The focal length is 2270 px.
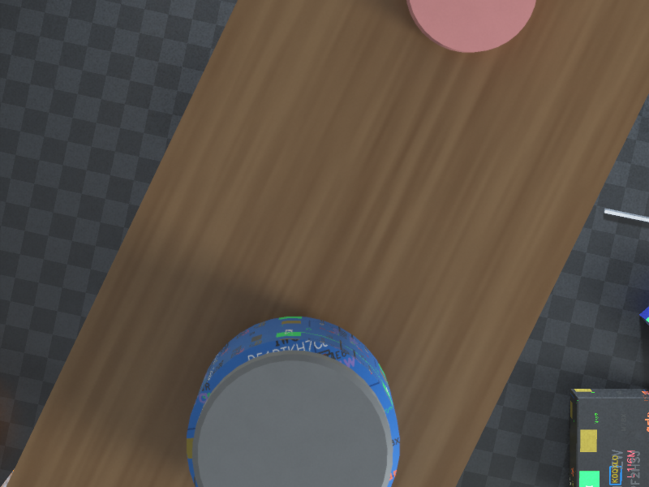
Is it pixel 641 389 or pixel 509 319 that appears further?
pixel 641 389

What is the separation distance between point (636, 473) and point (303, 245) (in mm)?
567

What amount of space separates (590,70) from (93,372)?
22.3cm

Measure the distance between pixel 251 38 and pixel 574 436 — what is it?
0.59 metres

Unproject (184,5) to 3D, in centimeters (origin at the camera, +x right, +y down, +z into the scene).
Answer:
(-8.6, -14.7, 140.2)

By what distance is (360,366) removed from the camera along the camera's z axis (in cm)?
79.7

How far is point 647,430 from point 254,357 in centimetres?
63.6

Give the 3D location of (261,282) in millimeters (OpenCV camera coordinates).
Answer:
(-24, 15, 876)

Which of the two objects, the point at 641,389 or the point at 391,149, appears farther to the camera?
the point at 641,389

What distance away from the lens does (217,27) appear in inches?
55.24

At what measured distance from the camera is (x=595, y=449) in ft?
4.55

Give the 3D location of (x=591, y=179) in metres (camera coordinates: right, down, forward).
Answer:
(0.103, -0.024, 0.873)

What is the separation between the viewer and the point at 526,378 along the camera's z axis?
4.660 ft

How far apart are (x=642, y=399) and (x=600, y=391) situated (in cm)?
3.3

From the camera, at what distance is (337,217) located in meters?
0.87

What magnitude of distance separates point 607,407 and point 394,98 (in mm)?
556

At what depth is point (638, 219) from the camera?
4.625 ft

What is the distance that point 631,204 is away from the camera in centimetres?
141.2

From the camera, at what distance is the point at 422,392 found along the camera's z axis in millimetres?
879

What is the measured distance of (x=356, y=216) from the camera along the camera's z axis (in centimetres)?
87.4

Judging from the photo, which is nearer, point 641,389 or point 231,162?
point 231,162
